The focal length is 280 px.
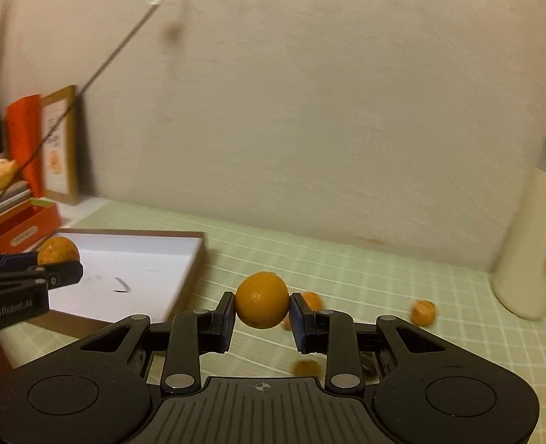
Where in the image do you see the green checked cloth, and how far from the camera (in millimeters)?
(376, 273), 426 millimeters

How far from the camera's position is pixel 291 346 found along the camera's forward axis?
0.993 feet

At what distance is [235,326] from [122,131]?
0.56 metres

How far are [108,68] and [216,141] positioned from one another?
379 millimetres

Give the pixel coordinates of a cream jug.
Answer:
(528, 265)

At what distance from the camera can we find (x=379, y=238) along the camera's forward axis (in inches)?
19.55

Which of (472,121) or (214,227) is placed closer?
(472,121)

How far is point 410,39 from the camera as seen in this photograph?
1.104ft

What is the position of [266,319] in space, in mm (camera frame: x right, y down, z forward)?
(-3, 45, 126)

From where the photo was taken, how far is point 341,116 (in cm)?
43.5

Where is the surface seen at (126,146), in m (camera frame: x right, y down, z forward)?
(-0.369, -0.195, 0.628)

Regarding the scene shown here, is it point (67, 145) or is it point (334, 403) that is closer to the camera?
point (334, 403)

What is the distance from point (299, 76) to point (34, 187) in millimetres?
939

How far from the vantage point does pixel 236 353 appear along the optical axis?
0.957ft

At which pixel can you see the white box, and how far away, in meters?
(142, 258), 0.452 meters

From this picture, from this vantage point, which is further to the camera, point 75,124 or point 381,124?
point 75,124

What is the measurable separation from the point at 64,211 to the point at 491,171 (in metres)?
1.00

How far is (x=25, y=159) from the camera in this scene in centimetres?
69.5

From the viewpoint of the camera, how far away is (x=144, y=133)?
1.942ft

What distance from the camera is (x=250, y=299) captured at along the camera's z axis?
0.421ft
